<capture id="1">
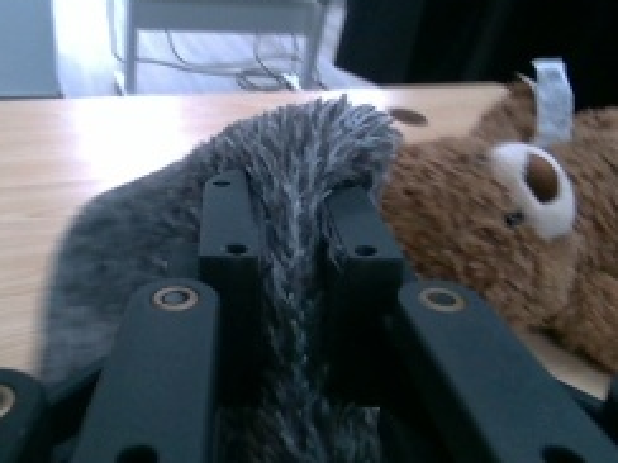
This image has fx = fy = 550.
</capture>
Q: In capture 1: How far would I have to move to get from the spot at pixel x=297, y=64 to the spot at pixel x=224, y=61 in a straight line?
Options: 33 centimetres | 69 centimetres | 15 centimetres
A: 33 centimetres
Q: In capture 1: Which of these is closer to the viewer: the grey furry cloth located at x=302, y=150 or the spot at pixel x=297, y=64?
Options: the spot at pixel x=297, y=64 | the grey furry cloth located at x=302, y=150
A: the grey furry cloth located at x=302, y=150
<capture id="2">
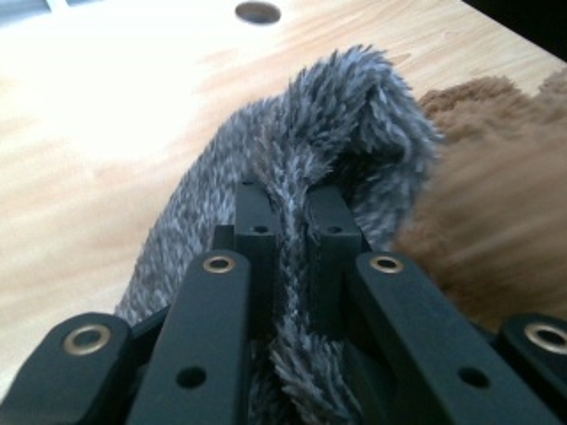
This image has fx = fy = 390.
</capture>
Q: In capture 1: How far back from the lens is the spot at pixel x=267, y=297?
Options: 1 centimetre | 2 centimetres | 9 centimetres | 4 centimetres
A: 9 centimetres
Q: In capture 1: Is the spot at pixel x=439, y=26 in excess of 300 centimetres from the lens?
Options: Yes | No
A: No
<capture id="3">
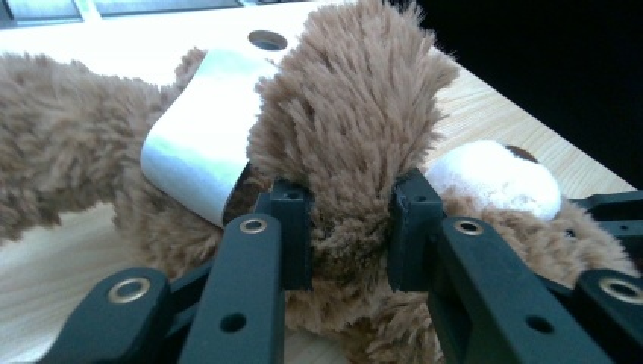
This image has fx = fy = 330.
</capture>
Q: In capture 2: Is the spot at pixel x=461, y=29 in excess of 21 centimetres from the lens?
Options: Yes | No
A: Yes
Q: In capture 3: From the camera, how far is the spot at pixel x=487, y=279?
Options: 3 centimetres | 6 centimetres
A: 6 centimetres
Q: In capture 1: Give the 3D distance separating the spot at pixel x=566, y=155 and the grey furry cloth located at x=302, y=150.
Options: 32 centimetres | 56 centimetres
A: 32 centimetres
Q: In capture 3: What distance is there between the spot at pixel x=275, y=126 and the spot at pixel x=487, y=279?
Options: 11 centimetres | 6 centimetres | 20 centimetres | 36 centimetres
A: 6 centimetres
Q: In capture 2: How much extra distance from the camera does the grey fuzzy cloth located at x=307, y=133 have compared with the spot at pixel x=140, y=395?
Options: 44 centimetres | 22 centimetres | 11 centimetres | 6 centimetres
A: 6 centimetres
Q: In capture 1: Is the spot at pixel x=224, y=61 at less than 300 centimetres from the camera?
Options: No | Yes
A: Yes
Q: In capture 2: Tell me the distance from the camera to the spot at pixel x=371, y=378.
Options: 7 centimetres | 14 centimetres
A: 7 centimetres
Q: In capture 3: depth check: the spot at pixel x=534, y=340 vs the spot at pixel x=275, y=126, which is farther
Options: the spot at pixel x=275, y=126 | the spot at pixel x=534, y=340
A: the spot at pixel x=275, y=126
